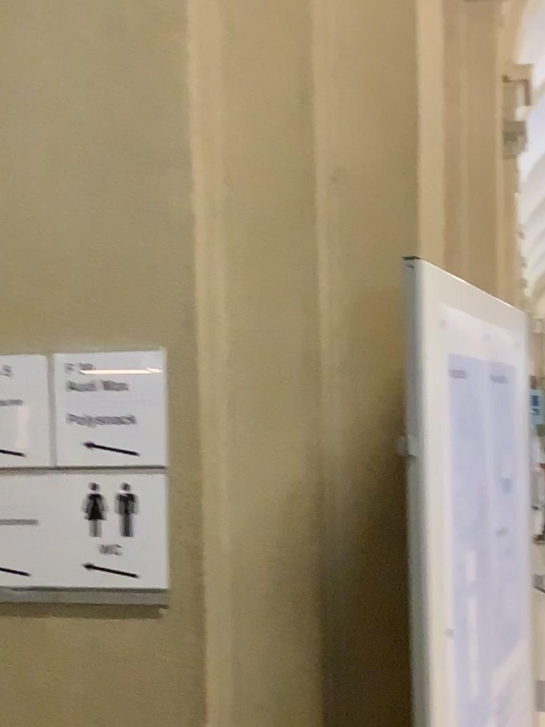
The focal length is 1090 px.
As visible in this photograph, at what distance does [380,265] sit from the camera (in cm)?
218

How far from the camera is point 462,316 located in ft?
6.94

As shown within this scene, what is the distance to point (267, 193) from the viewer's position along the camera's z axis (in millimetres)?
2059

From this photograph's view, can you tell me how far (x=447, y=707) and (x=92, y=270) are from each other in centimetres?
96

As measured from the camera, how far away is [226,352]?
2001 millimetres

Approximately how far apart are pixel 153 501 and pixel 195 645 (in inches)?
10.3

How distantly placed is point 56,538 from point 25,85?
81cm

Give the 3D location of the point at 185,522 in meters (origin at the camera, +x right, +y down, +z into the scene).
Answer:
(-0.15, 0.28, 1.90)

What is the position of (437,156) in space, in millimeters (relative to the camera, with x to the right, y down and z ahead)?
(343, -428, 2314)

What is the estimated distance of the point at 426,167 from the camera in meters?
2.24

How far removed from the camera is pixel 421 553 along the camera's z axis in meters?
1.68

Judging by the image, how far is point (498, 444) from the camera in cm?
232

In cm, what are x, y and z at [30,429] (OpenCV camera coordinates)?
(-43, 12, 197)

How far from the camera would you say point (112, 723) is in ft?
6.32

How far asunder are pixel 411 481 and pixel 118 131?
808 millimetres

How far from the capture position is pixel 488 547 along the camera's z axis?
2198 millimetres
